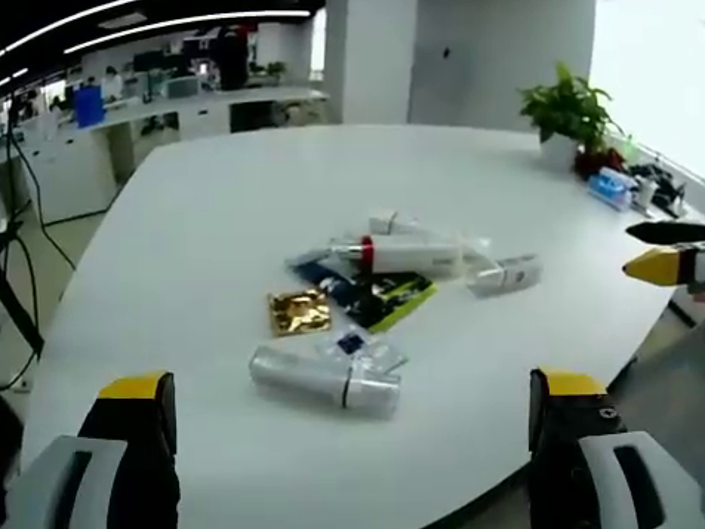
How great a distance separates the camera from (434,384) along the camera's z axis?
0.856 feet

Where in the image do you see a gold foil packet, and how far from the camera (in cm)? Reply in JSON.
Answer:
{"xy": [299, 310], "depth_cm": 32.6}

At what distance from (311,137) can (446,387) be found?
0.913 m

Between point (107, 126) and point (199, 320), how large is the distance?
2.730m

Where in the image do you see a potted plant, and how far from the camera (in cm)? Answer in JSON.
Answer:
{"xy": [569, 113], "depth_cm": 74.2}

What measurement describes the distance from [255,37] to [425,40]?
133.03 inches

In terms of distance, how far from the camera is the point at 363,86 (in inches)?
100.12

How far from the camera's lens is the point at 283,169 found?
0.683m

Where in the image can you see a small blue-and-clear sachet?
[360,348]

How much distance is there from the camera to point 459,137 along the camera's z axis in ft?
3.740

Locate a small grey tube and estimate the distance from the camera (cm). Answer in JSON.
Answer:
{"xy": [505, 271], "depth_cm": 35.7}

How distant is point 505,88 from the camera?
225.2 centimetres

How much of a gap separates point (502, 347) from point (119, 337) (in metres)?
0.410

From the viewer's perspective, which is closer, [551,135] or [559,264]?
[559,264]

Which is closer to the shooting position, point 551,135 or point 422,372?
point 422,372

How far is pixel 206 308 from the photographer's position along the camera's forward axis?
1.045ft

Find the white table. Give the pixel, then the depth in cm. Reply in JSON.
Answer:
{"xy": [283, 196], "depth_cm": 56.1}

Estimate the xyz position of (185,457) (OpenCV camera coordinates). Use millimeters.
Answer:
(-126, 152, 183)

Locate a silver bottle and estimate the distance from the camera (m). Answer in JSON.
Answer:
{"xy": [325, 377], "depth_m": 0.232}

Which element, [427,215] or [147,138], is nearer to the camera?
[427,215]

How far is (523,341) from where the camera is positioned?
29.9 centimetres

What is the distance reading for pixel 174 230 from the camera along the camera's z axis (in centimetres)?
44.7

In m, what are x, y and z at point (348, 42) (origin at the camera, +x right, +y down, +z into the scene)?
(-0.018, -1.908, 2.213)
